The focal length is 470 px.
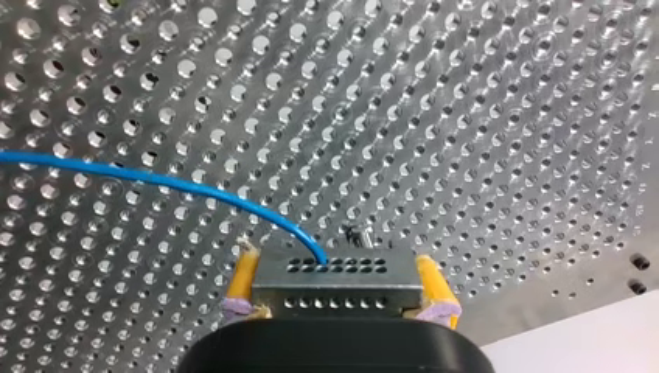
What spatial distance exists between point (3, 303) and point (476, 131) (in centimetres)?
32.0

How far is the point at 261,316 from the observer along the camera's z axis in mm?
112

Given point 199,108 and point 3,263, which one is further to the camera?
point 3,263

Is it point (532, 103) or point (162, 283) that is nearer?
point (532, 103)

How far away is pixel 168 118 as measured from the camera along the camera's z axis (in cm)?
25.5

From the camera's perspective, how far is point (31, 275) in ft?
0.964

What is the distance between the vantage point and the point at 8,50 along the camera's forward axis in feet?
0.733

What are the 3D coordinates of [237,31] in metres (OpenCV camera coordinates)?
(-0.048, -0.084, 0.236)

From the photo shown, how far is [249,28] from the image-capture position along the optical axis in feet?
0.773

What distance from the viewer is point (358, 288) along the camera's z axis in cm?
11.0

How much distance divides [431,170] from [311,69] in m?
0.102

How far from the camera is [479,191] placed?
0.314 metres

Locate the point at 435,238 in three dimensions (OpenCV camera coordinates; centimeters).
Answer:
(7.4, 2.7, 33.0)

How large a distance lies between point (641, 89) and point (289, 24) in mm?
221

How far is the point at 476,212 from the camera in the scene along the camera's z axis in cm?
32.3

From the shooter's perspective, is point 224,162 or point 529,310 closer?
point 224,162

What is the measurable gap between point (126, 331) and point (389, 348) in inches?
12.16

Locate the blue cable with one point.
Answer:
(157, 182)
